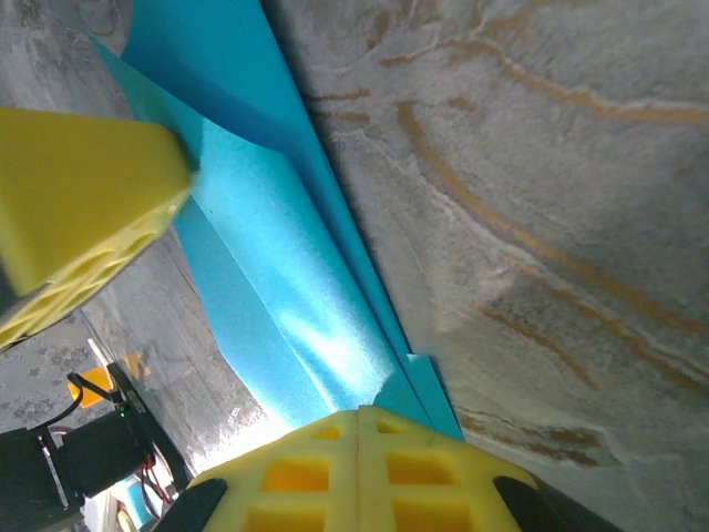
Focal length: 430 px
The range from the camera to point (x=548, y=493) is 0.063 m.
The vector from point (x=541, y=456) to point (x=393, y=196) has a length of 0.044 m.
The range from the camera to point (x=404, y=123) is 0.061 m.
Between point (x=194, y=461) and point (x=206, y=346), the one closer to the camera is point (x=206, y=346).
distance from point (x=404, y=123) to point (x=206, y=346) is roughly 0.143 m
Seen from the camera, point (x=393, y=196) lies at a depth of 0.067 m.
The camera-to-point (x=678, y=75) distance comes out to 0.036 m.
